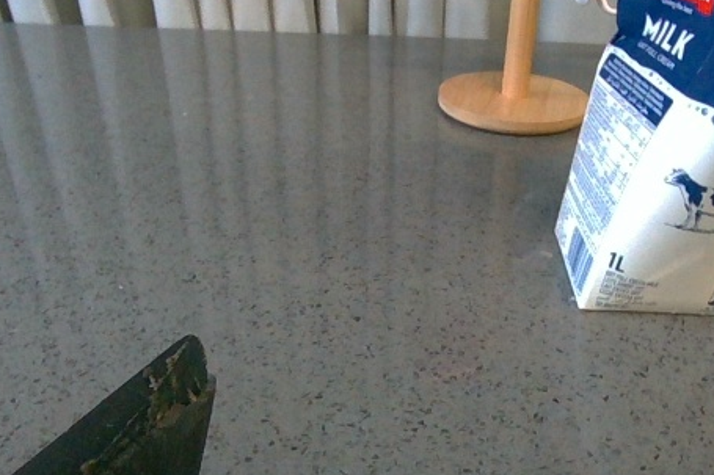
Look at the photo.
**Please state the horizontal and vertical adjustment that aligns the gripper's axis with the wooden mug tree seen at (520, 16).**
Move 3.3 inches to the right and 1.6 inches down.

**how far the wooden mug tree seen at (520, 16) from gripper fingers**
16.8 inches away.

